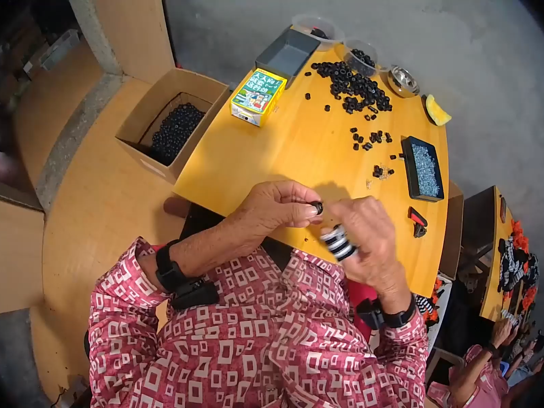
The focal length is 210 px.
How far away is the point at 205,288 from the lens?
0.821 ft

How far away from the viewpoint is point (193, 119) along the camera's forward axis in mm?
814

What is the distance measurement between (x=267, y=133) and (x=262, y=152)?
4.0 centimetres

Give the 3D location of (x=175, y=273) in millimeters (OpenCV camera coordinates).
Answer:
(-120, 86, 231)

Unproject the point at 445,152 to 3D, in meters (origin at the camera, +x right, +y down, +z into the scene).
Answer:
(0.529, -0.160, 0.461)

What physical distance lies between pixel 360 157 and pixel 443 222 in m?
0.296

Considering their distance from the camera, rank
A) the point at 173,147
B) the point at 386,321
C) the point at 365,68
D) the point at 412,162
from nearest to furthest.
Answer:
the point at 386,321 → the point at 412,162 → the point at 365,68 → the point at 173,147

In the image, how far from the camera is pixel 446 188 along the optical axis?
0.429 m

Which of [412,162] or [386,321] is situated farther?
[412,162]

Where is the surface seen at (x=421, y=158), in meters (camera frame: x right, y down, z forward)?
(0.365, -0.114, 0.410)

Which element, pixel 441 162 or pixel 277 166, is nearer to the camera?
pixel 277 166

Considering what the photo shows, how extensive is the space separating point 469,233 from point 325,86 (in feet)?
4.915

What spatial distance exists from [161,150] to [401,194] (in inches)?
34.02

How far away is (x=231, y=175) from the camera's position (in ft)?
1.088

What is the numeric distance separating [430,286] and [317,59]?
0.614 meters

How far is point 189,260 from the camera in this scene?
0.233m

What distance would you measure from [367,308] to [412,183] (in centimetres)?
28.2

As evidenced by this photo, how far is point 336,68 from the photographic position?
41.5cm

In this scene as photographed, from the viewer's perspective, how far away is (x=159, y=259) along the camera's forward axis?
232 mm

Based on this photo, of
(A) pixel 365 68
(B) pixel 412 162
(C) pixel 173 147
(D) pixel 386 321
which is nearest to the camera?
(D) pixel 386 321

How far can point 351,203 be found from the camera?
0.240 meters

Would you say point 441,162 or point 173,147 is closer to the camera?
point 441,162

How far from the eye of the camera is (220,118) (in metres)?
0.348
